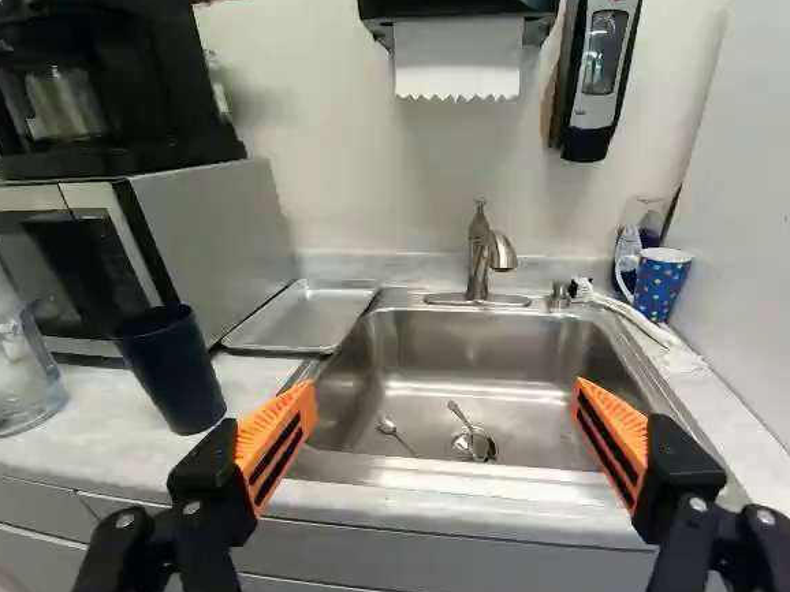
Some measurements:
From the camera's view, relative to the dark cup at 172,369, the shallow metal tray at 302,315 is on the right.
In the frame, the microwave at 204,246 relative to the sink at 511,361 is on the left.
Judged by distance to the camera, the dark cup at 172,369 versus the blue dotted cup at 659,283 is closer.
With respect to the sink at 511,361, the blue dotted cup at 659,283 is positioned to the right in the frame.
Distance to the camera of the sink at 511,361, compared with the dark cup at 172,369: farther.
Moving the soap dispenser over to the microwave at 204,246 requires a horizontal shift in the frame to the left.
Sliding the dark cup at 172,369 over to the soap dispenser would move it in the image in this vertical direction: up.
